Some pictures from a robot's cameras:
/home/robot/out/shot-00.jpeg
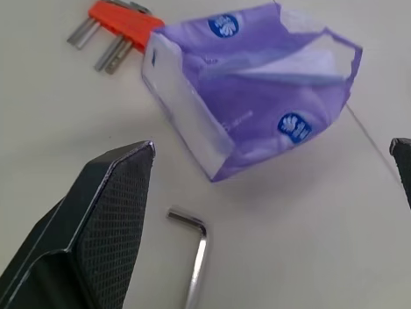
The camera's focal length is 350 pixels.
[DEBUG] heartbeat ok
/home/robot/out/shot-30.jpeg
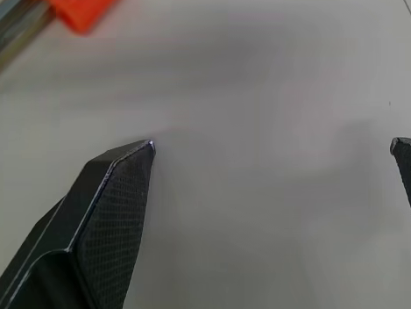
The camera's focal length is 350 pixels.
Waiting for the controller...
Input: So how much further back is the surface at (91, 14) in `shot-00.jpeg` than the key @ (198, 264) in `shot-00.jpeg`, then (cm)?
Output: 4.2 cm
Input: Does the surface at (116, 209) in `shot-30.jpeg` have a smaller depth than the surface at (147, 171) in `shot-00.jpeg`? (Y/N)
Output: Y
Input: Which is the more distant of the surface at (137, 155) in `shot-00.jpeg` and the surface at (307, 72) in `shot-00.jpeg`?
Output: the surface at (307, 72) in `shot-00.jpeg`
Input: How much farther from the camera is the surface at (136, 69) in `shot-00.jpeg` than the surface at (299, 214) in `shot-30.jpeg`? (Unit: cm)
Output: 13.8 cm
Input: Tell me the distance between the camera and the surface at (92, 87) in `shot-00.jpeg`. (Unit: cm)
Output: 23.2 cm
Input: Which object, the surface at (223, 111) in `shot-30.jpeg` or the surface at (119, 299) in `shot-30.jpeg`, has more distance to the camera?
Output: the surface at (223, 111) in `shot-30.jpeg`
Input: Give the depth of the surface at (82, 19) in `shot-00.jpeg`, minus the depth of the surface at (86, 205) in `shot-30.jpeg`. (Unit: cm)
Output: 18.6 cm
